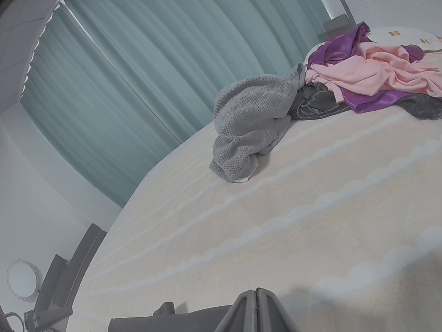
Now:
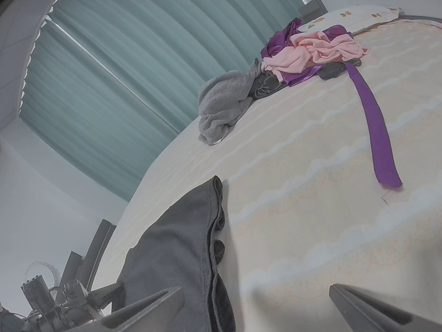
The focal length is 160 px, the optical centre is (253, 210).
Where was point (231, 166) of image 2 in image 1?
[290, 263]
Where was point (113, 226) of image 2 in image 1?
[103, 233]
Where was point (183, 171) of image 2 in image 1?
[185, 213]
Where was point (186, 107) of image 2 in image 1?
[190, 115]
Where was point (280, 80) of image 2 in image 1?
[338, 99]
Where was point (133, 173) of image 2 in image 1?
[128, 179]
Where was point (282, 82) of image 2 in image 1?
[340, 103]
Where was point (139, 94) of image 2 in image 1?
[142, 95]
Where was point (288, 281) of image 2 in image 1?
out of view
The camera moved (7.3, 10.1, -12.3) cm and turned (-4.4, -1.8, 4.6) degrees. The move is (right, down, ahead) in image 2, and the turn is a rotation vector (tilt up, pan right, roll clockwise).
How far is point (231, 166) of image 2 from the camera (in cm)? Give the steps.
Same point in image 1: (290, 263)
Lens distortion: small
With the camera's turn undone = (290, 263) rotated by (4.4, 1.8, -4.6) degrees = (298, 247)
Disparity in y = 247 - 166 = 81 px
Pixels from centre = 247 - 210 = 37 px
Depth = (focal length × move down - pixels from centre × move ahead) / disparity = (160 × 10.1 - 37 × (-12.3)) / 81 = (1616 - (-455.1)) / 81 = 2071.1 / 81 = 25.6 cm
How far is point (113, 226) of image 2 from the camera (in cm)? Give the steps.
Same point in image 1: (103, 233)
Lens distortion: too large to triangulate
Estimated depth ≈ 196.6 cm
